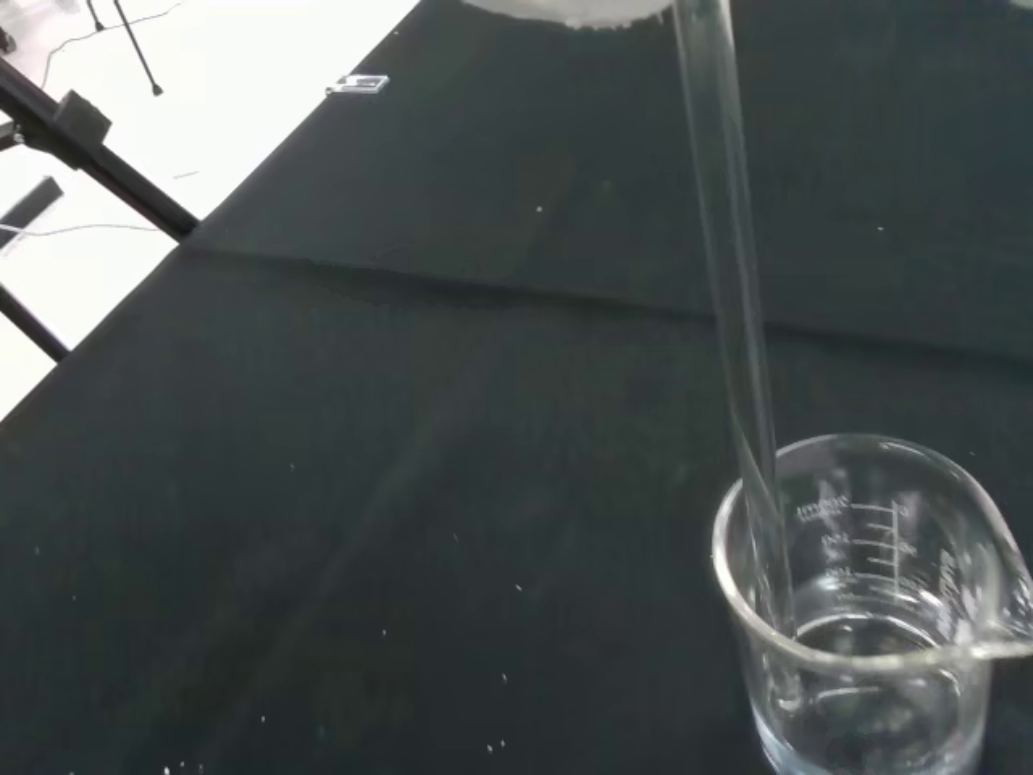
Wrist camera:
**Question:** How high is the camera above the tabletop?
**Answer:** The camera is at 30.8 cm.

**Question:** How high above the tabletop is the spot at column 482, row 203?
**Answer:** It's 0.0 cm up.

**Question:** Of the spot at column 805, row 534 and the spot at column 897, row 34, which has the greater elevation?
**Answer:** It's the spot at column 805, row 534.

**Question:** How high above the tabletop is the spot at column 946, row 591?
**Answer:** It's 4.9 cm up.

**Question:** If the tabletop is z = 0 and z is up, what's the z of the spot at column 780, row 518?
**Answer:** Its height is 7.8 cm.

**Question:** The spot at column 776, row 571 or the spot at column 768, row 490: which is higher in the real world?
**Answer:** It's the spot at column 768, row 490.

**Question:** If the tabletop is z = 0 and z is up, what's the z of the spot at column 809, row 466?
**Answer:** It's 9.2 cm up.

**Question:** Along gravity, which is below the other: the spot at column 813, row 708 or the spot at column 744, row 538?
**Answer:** The spot at column 813, row 708 is lower.

